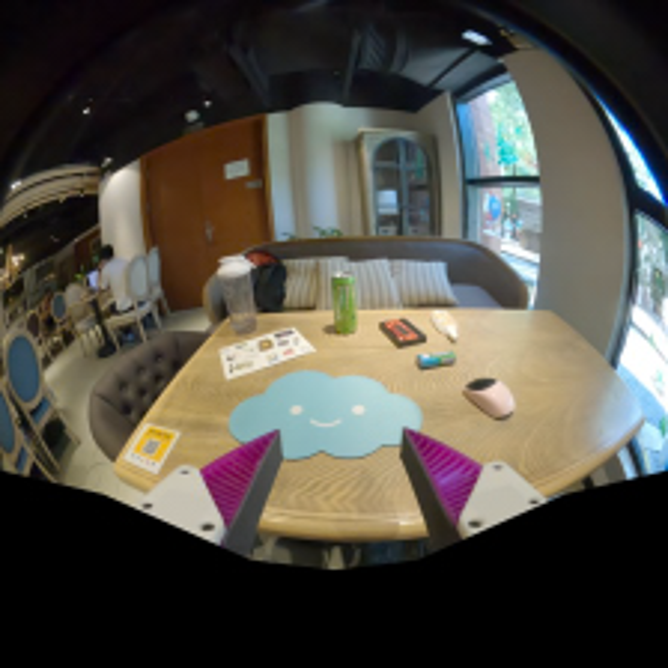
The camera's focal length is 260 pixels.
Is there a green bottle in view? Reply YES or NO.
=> YES
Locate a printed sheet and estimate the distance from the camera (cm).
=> <263, 350>, 61.8 centimetres
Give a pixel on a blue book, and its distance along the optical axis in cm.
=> No blue book in view
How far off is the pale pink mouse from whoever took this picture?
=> 37.4 centimetres
